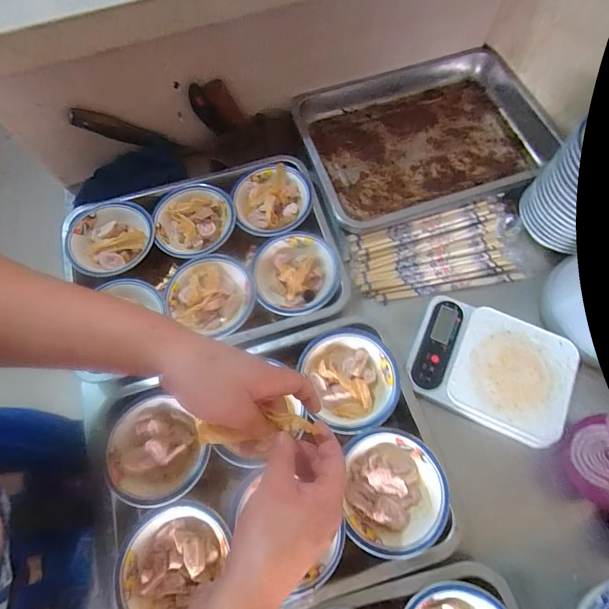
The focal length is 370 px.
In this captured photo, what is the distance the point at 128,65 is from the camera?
0.48m

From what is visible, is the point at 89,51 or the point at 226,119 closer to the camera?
the point at 89,51

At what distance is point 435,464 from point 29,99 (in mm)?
684

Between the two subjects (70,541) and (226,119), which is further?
(226,119)

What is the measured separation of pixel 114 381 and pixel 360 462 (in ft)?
1.08

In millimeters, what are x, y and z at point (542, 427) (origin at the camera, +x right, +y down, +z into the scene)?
(287, 149, 442)

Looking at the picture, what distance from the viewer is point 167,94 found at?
543 millimetres

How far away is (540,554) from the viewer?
0.46 metres

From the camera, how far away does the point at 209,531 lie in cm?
42.7

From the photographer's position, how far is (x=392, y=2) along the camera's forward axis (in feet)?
1.86

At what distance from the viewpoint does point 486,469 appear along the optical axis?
0.49 m

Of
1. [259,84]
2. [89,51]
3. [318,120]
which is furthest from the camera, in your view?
[318,120]

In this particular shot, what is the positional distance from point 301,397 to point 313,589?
209 millimetres

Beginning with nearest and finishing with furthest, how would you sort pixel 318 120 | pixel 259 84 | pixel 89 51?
pixel 89 51 < pixel 259 84 < pixel 318 120

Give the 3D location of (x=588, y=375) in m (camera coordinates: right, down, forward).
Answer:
(0.389, 0.097, 0.500)

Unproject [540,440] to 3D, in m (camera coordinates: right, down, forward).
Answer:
(0.287, 0.165, 0.444)

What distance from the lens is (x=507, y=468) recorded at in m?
0.48

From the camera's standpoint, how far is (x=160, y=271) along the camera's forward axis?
0.56 meters

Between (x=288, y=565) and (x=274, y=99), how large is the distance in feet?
2.11

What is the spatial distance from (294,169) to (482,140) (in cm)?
33.1

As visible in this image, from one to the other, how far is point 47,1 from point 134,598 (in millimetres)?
720

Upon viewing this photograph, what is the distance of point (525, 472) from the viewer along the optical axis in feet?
1.55
